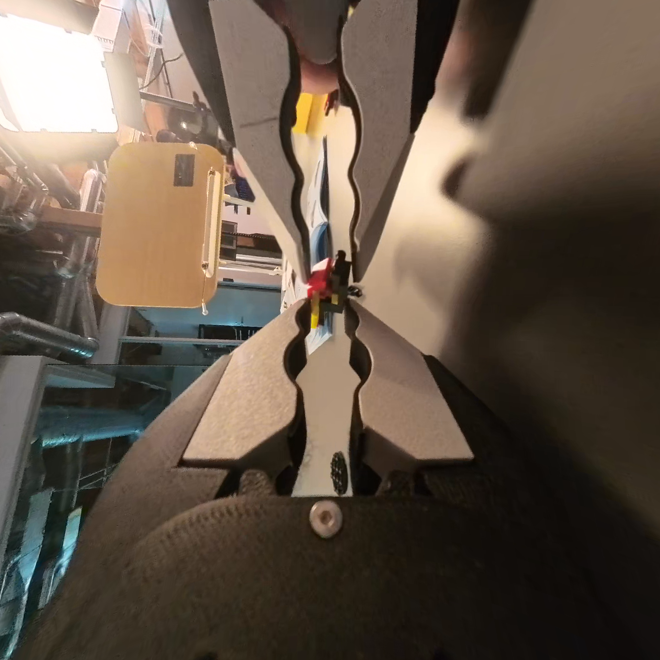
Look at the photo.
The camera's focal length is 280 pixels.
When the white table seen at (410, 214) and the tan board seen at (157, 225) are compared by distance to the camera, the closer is the white table.
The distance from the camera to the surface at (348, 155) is 26.3 cm.
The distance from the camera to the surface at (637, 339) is 6.1 cm.
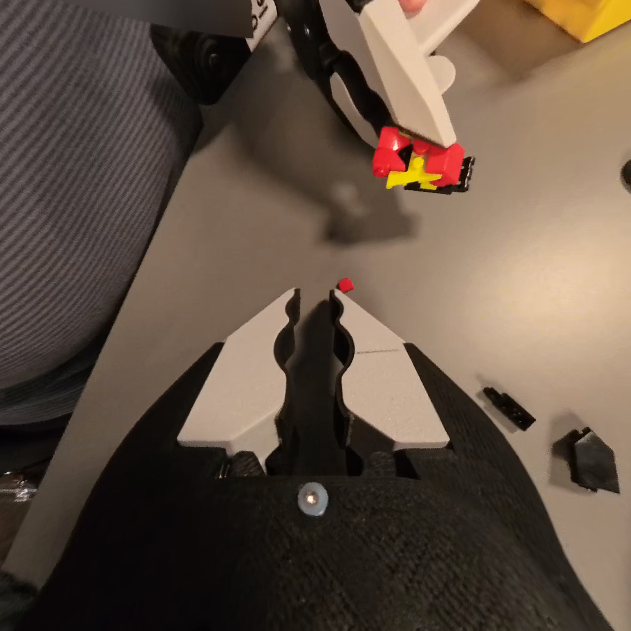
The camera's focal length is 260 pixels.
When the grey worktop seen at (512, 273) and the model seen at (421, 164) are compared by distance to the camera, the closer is the model.
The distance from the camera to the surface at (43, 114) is 12.8 cm.
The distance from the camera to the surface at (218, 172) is 20.4 cm.
